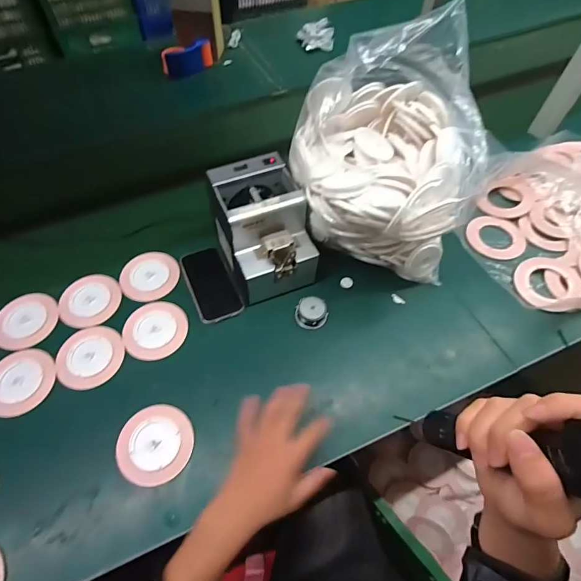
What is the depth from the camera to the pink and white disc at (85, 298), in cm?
62.1
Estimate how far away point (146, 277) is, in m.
0.64
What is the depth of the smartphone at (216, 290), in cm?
62.7
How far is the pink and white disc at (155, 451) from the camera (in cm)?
50.0
